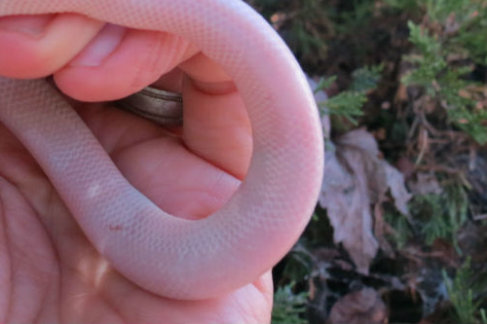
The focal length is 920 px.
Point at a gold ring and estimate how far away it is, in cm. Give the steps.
Position in the image: (155, 106)
Edges: (118, 100), (181, 111)
Size in the image = √((181 − 118)² + (111 − 100)²) = 64 px
True size ≈ 1.3 cm
Distance from the camera = focal length × true size / size in the image = 920 × 1.3 / 64 = 18.7 cm
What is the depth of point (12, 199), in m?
0.177
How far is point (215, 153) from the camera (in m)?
0.181
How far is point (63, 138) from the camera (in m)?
0.177
